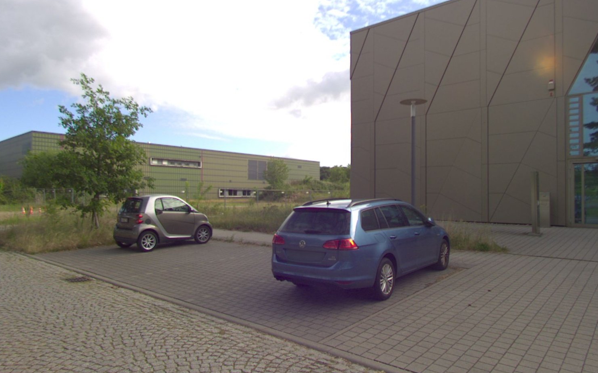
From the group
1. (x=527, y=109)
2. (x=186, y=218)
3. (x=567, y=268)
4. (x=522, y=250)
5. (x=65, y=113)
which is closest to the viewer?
(x=567, y=268)

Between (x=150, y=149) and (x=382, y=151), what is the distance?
2311 inches

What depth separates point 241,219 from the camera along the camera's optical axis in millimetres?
18911

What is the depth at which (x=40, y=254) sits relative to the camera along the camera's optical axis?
11.0 metres

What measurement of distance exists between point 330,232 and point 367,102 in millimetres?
16563

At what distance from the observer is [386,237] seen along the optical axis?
6.00 metres

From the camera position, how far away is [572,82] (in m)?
15.4

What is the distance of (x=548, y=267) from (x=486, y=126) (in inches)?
418

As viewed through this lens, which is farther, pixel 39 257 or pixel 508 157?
pixel 508 157

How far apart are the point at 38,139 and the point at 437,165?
58.8m

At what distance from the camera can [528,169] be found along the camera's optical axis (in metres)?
16.3

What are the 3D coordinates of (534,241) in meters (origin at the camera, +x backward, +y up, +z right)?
(-11.94, -1.57, 6.92)

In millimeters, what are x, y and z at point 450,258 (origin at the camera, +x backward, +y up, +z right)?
(-8169, -1407, 3061)

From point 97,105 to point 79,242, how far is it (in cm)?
467

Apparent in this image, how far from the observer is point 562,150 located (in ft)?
51.0

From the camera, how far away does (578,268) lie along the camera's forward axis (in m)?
7.95

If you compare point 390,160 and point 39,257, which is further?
point 390,160

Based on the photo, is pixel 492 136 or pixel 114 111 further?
pixel 492 136

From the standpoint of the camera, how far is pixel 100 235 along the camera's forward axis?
12441mm

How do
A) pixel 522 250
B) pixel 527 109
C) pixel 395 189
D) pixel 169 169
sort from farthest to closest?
pixel 169 169, pixel 395 189, pixel 527 109, pixel 522 250

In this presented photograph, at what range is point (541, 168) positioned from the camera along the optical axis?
16.0 m

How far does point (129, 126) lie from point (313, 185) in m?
65.8

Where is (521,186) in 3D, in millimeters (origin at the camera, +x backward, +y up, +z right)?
(-16418, 9, 8969)
